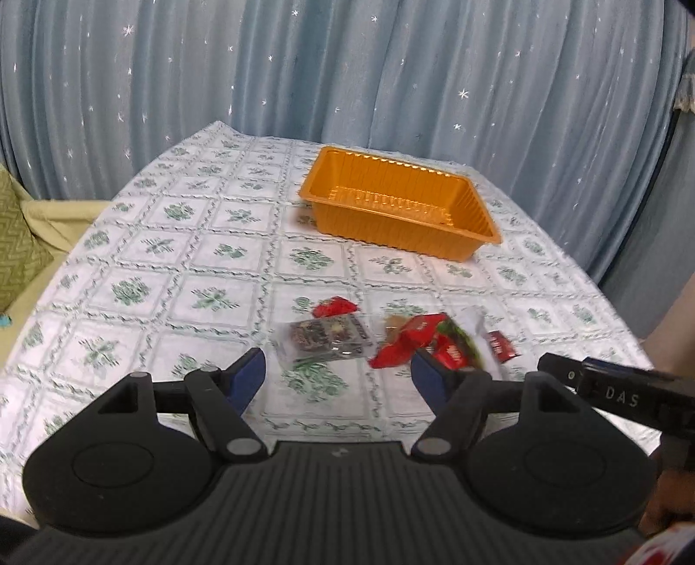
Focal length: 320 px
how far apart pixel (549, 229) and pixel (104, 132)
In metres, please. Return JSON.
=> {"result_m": 1.693}
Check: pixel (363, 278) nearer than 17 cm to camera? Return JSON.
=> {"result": false}
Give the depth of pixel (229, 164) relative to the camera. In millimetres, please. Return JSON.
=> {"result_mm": 596}
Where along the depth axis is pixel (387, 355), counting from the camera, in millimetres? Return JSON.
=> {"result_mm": 278}
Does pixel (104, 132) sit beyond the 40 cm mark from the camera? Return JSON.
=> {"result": true}
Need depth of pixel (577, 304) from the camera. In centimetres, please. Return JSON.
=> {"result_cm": 40.7}
